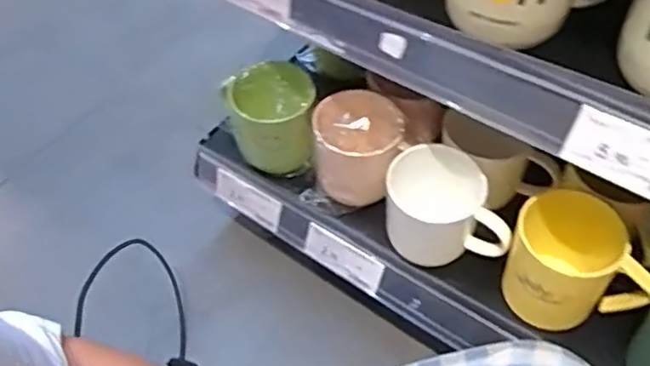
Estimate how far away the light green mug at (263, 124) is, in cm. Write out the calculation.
Edges: (268, 61), (268, 173)
Actual size ≈ 11.7 cm
Apparent size = 173 − 61 = 112 px
Focal length ≈ 650 px
Depth = focal length × actual size ÷ apparent size = 650 × 11.7 ÷ 112 = 67.9 cm
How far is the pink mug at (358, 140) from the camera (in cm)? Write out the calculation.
Edges: (358, 89), (358, 207)
Actual size ≈ 11.6 cm
Apparent size = 207 − 89 = 118 px
Depth = focal length × actual size ÷ apparent size = 650 × 11.6 ÷ 118 = 63.9 cm
